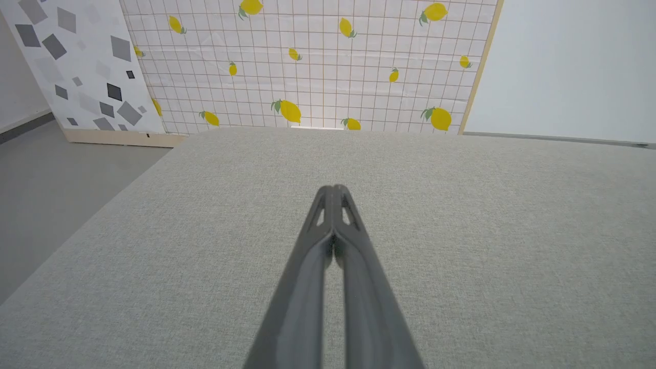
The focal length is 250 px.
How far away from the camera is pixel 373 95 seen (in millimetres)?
942

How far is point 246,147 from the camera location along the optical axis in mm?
426

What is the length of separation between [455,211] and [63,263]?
1.414 feet

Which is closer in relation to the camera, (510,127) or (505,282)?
(505,282)

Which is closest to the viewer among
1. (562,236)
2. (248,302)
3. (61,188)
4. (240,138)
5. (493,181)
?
(248,302)

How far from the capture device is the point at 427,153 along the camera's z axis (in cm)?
40.0

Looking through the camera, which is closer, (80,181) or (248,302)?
(248,302)

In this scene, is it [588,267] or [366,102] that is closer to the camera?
[588,267]

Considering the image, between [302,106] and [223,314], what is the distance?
0.874 meters

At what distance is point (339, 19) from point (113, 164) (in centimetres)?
110.9

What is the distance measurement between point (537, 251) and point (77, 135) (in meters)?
1.705

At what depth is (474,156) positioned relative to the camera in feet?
1.302

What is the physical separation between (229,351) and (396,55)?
3.021 feet

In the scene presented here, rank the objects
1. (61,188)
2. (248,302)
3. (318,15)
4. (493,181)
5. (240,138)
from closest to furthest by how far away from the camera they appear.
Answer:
1. (248,302)
2. (493,181)
3. (240,138)
4. (318,15)
5. (61,188)

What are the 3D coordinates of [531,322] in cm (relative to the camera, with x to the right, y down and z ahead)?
(16.5, 11.8, 19.3)

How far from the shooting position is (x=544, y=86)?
101.8 centimetres

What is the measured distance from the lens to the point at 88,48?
35.60 inches

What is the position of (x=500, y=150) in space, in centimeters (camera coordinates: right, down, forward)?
(29.8, -4.3, 42.3)

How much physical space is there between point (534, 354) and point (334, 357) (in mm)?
150

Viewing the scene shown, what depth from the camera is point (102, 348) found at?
0.183m

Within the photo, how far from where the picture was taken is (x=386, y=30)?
2.676 feet

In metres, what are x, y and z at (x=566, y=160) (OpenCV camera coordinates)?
(0.397, -0.026, 0.400)

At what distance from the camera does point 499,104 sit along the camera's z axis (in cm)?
107.5
